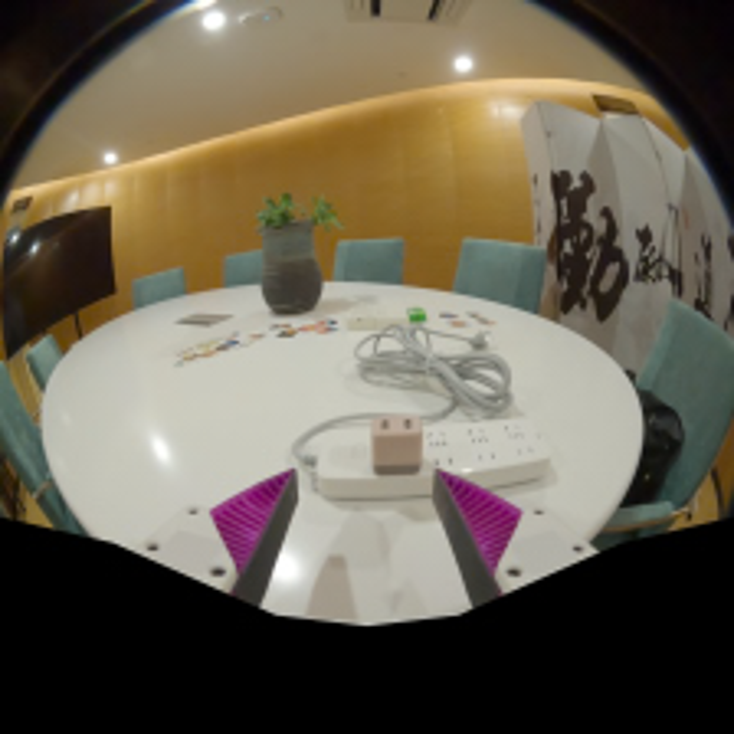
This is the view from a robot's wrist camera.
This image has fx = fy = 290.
In camera coordinates, the surface at (273,162) has a depth of 2.6m.
The distance separating the surface at (201,237) and the surface at (188,188) is roughly 0.7m.
The direct distance between the surface at (204,185) and the surface at (502,178) works out to 3.2m.
The surface at (502,178) has a depth from the camera of 1.9m.
The camera's distance to the surface at (348,250) comes out to 1.8m.
The distance between the lens and the surface at (201,237) is 2.7m.
